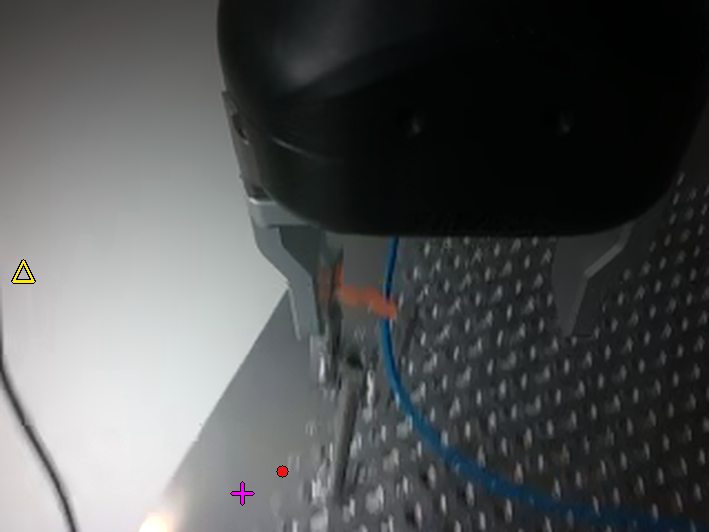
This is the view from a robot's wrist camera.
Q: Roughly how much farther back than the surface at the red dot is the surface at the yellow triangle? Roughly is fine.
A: Close to 66 mm.
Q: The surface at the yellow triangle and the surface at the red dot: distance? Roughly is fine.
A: 192 mm or so.
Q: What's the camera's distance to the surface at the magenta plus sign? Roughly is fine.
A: Estimated at 322 mm.
